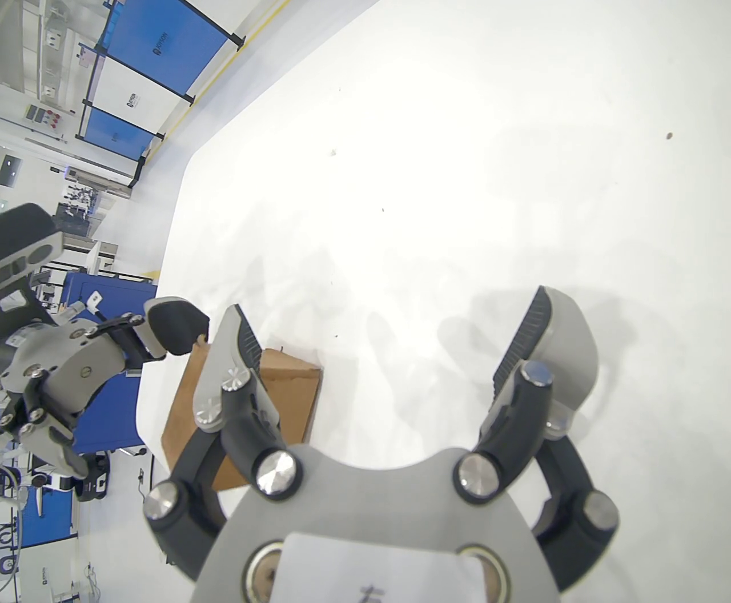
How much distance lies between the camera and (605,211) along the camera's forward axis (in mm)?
139

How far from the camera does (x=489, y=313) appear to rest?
0.531 feet

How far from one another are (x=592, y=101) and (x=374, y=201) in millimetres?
152

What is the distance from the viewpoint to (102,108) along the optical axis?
3.463 m

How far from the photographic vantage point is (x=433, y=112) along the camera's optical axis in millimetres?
215

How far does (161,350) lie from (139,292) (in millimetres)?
1097

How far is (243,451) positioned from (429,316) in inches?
5.50

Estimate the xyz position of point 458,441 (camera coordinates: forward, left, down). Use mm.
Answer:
(158, -47, 88)

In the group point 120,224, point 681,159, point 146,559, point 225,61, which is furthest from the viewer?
point 120,224

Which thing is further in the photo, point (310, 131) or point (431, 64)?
point (310, 131)

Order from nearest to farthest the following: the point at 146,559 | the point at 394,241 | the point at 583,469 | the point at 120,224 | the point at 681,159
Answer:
the point at 583,469
the point at 681,159
the point at 394,241
the point at 146,559
the point at 120,224

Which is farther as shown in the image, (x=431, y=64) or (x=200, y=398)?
(x=431, y=64)

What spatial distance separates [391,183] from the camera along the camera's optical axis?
0.744ft

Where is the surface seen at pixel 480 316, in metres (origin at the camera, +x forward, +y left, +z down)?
(0.165, -0.062, 0.016)

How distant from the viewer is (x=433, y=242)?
0.632ft

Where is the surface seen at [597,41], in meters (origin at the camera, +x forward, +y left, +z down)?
(0.153, -0.131, -0.148)

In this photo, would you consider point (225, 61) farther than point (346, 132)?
Yes

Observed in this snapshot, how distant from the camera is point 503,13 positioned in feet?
0.632

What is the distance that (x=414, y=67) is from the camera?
236 mm

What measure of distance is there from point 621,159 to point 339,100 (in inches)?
10.51

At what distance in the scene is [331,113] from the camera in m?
0.298

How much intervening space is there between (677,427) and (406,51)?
0.326 m

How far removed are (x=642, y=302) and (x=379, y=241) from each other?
0.525 feet
